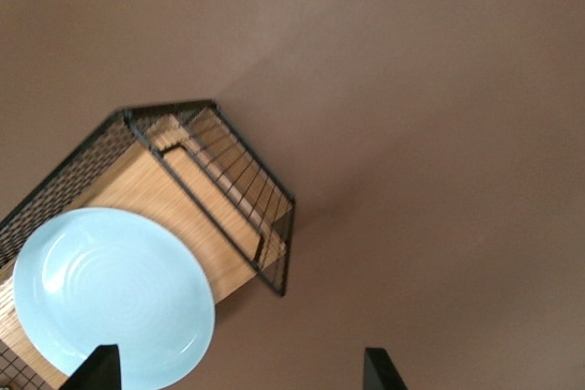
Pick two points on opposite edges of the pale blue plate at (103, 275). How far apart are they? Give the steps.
Real span ≈ 17.2 cm
Opposite edges: (14, 267), (212, 329)
Apparent span = √((212 − 14)² + (329 − 267)²) = 207 px
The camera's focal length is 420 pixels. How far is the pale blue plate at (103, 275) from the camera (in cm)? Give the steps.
Distance = focal length × real span / apparent span = 420 × 17.2 / 207 = 34.9 cm
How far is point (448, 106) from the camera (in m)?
0.464
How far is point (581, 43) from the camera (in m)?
0.435
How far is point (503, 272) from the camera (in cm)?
51.3
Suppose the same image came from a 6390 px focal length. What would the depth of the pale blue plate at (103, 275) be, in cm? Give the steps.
Distance = focal length × real span / apparent span = 6390 × 17.2 / 207 = 531.0 cm
